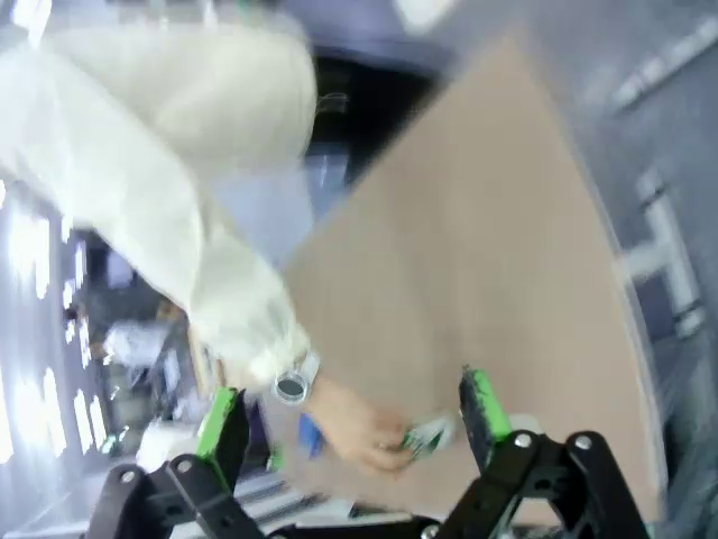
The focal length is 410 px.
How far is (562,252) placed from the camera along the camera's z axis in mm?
421

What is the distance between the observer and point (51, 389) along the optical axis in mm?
4051

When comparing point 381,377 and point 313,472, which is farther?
point 313,472

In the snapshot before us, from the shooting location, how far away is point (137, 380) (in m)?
6.279

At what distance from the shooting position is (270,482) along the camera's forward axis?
1.760 m

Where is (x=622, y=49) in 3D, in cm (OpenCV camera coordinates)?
(91.8, -79.3, 102.0)

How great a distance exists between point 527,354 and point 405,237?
27.2cm

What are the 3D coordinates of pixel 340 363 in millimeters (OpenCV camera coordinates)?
(-37, 182, 854)

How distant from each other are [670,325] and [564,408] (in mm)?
964

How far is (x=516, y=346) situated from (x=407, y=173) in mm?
312

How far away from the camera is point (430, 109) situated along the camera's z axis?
1.844 ft

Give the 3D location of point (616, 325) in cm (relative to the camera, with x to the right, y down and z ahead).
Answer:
(28.0, 5.0, 37.3)

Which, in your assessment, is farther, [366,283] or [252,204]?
[252,204]

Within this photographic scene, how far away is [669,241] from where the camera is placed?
1008mm

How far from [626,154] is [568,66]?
1.336ft

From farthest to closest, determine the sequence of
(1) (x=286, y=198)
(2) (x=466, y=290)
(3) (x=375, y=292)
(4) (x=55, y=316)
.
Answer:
1. (4) (x=55, y=316)
2. (1) (x=286, y=198)
3. (3) (x=375, y=292)
4. (2) (x=466, y=290)

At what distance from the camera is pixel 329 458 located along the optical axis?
3.080 ft

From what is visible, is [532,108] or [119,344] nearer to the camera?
[532,108]

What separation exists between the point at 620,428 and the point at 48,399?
5705 mm

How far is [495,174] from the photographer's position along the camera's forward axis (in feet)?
1.592

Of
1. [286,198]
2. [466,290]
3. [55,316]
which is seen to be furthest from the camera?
[55,316]

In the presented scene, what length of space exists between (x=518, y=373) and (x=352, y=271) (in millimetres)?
389

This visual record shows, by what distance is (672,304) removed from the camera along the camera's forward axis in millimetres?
1014
